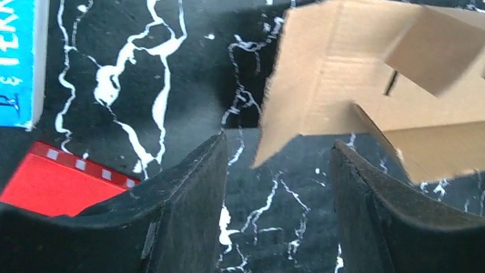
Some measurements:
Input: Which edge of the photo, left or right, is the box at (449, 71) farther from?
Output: left
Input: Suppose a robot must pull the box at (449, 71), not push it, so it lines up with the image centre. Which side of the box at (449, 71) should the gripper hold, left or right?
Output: left
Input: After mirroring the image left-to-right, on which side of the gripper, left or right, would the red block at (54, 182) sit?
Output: right
